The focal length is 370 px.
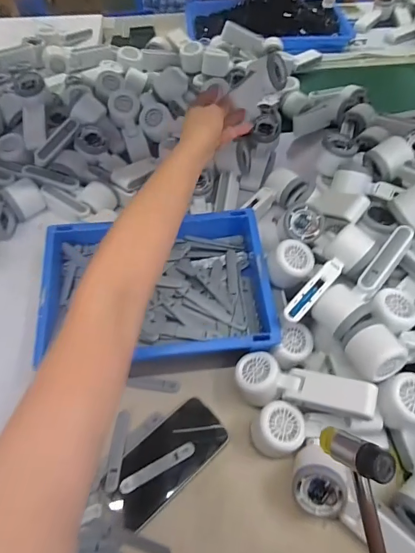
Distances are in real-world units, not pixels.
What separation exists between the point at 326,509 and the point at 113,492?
0.800 ft

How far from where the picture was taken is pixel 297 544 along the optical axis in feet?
1.40

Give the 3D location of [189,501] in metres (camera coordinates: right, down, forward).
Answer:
(-0.021, 0.267, 0.444)

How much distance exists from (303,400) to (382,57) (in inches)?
41.56

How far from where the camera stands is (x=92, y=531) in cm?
42.3

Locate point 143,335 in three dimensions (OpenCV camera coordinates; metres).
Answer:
(-0.082, 0.076, 0.481)

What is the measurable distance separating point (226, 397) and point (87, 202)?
383 mm

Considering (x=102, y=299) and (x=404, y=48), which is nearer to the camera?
(x=102, y=299)

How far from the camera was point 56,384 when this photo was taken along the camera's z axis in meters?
0.27

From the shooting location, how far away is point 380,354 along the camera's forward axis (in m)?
0.43

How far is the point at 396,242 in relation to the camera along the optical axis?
48.1 centimetres

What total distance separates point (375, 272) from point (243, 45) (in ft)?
2.60

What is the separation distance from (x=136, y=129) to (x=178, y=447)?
0.56 m

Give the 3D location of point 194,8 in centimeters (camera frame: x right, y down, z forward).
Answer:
(-4.2, -83.9, 117.0)

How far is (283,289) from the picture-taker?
54.2 cm

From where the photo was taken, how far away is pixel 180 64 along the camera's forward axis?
2.966 ft

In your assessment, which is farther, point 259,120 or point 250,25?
point 250,25

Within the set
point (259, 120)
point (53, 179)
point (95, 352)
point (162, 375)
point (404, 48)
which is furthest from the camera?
point (404, 48)

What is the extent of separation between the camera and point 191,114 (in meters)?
0.46

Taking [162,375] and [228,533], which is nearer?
[228,533]

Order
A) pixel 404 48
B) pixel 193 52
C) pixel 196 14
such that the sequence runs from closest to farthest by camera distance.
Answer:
pixel 193 52, pixel 404 48, pixel 196 14

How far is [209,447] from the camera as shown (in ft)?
1.54

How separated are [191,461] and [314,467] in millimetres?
147
